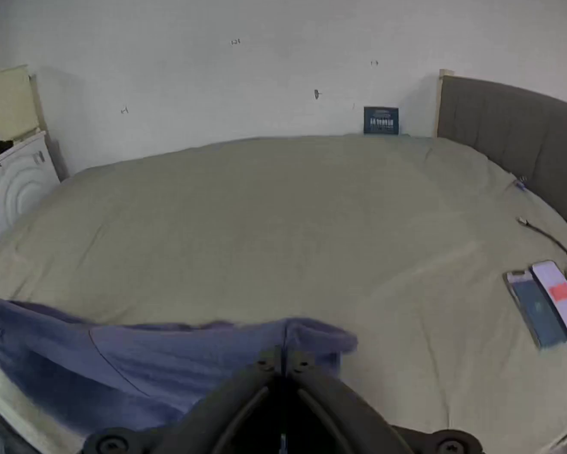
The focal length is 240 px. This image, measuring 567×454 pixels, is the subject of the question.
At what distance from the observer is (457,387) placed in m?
0.17

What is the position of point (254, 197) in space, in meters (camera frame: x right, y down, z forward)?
(-0.064, -0.065, 0.529)

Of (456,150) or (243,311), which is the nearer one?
(243,311)

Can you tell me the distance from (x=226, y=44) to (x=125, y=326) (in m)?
1.14

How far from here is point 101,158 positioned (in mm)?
1174

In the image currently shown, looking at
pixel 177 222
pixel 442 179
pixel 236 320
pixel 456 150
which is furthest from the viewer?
pixel 456 150

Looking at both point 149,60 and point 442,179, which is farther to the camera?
point 149,60

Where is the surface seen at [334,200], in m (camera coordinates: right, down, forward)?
(0.103, -0.055, 0.491)

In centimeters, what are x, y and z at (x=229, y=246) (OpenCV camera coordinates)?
(-9.0, 3.1, 39.8)

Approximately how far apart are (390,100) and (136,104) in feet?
4.15

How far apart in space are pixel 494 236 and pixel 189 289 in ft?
1.75

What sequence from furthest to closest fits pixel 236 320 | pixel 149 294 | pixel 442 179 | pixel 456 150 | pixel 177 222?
pixel 456 150 > pixel 442 179 > pixel 177 222 > pixel 149 294 > pixel 236 320

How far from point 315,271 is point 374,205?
0.689 feet

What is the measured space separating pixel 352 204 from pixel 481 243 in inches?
10.25

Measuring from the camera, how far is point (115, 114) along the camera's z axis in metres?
1.04

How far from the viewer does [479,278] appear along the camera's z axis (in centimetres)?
28.2

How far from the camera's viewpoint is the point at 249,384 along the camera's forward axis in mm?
71

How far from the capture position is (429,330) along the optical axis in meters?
0.24

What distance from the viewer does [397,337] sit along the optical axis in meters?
0.24

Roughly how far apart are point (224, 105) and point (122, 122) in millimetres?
591

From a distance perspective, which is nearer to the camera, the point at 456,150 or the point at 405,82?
the point at 456,150

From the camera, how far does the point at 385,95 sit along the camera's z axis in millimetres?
996

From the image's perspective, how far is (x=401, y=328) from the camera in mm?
247
